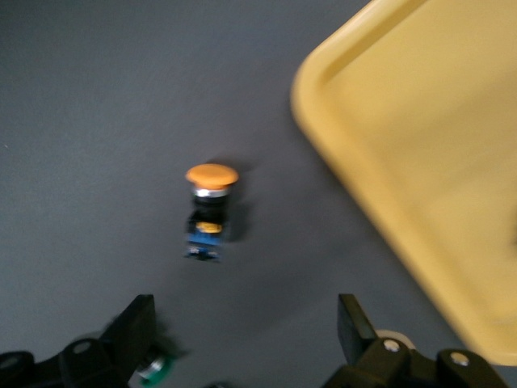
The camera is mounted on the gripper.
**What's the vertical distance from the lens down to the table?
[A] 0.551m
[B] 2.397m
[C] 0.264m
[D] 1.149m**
C

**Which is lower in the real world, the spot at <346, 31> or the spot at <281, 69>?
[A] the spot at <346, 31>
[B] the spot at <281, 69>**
B

